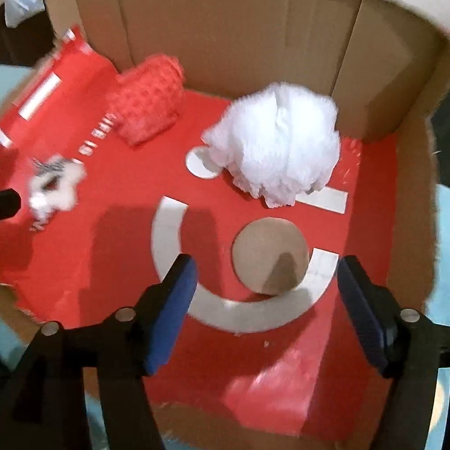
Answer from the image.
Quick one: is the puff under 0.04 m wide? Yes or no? no
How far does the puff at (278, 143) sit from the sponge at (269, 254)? roughly 0.074 m
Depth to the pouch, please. roughly 0.201 m
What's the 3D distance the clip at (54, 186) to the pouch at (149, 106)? roughly 0.108 m
